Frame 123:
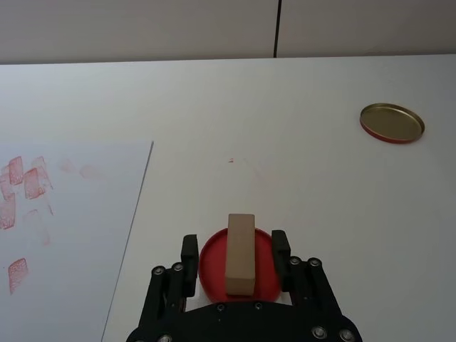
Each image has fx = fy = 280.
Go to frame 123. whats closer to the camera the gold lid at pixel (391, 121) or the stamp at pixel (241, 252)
stamp
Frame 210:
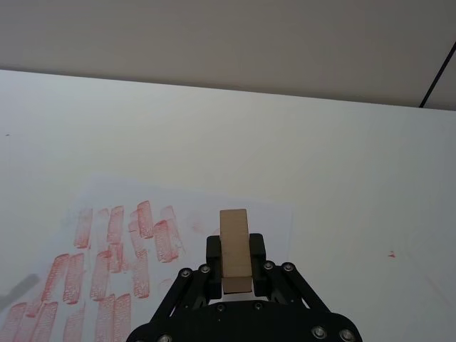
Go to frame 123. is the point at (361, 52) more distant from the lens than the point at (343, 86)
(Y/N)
Y.
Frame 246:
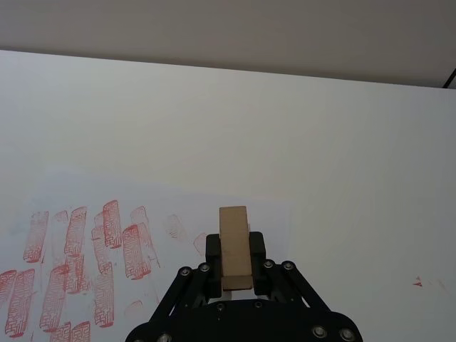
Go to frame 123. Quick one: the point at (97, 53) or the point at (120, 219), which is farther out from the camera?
point at (97, 53)
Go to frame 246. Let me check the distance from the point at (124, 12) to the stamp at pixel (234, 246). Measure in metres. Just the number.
0.301
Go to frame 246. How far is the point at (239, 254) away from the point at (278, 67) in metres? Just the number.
0.252
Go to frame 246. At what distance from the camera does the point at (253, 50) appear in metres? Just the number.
0.328
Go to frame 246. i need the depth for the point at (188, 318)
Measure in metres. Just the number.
0.114
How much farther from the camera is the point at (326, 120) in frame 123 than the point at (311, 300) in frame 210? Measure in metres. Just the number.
0.201
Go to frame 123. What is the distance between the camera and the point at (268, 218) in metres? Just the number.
0.251
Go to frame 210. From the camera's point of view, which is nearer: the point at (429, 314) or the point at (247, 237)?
point at (247, 237)
